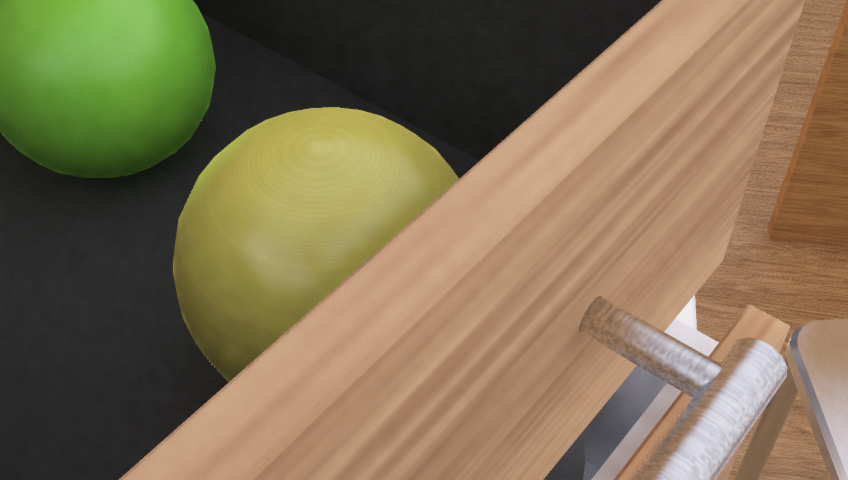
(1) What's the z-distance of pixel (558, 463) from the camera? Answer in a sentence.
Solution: The distance from the camera to pixel (558, 463) is 30.4cm.
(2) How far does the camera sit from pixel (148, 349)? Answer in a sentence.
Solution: The depth at pixel (148, 349) is 25.5cm.
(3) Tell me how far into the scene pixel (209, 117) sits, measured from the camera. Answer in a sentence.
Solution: Pixel (209, 117) has a depth from the camera of 31.4cm.
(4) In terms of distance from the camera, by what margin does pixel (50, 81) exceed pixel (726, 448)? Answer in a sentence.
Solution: Measured from the camera, pixel (50, 81) sits behind pixel (726, 448) by 7.8cm.
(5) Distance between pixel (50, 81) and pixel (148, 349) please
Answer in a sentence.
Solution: Between pixel (50, 81) and pixel (148, 349), the distance is 6.9cm.
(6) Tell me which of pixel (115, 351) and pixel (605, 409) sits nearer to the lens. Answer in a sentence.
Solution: The nearer to the camera, of pixel (115, 351) and pixel (605, 409), is pixel (115, 351).
